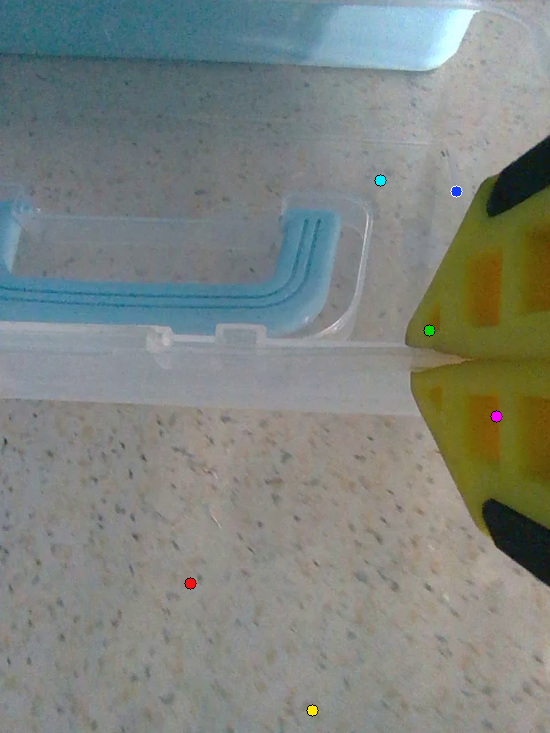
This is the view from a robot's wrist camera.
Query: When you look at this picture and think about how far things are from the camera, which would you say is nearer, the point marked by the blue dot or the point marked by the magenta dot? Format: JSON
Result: {"value": "point marked by the magenta dot"}
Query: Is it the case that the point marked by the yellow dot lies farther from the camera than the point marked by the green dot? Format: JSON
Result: {"value": true}
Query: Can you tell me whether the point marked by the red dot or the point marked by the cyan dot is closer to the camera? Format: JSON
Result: {"value": "point marked by the red dot"}
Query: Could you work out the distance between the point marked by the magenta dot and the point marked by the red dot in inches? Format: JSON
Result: {"value_in": 4.7}
